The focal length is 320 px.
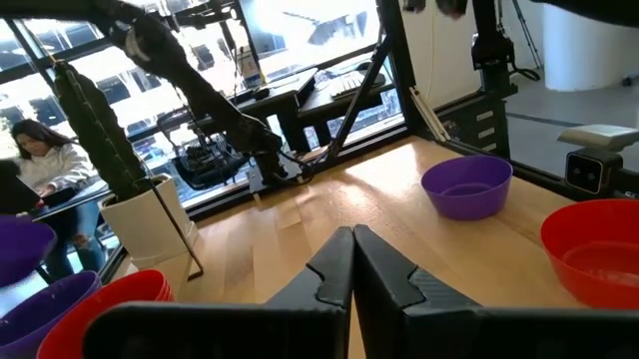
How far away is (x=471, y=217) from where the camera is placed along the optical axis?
43.8 cm

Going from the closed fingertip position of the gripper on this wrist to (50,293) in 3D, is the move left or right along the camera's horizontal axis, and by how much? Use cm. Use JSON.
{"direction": "left", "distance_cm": 36.0}

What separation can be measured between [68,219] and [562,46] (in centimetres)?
420.3

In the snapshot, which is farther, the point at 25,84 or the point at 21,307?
the point at 25,84

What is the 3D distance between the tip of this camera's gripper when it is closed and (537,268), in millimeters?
320

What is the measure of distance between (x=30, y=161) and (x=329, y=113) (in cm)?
246.4

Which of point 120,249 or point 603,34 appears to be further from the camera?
point 603,34

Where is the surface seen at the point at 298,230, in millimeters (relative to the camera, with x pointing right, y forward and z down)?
(-43, 571, 85)

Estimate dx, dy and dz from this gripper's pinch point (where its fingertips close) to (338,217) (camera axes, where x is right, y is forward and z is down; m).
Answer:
(0.019, 0.454, 0.042)

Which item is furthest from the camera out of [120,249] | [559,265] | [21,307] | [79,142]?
[120,249]

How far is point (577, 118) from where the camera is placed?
2.507 m

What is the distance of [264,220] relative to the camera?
0.652 metres

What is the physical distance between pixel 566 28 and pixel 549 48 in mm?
237

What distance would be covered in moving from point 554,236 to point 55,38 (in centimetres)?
387.7

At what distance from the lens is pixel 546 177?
0.465m

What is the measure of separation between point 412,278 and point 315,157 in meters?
0.763

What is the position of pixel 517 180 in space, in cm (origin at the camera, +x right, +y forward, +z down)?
(29.7, 48.9, -0.3)

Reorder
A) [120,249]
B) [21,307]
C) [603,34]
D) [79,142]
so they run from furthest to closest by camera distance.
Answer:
[603,34] > [120,249] > [79,142] > [21,307]

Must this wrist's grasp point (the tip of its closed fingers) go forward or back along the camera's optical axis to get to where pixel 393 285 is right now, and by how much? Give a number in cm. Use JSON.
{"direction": "back", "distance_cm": 4.5}

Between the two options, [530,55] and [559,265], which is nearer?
[559,265]

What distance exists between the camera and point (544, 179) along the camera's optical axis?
0.461 meters

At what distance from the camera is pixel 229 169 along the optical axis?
2735mm

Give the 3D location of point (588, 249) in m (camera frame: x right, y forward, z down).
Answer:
(0.278, 0.334, 0.070)

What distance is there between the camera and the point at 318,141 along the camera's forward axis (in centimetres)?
128.3

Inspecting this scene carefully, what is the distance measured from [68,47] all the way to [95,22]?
326.1 centimetres

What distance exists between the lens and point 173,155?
9.743ft

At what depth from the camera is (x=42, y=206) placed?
1858 mm
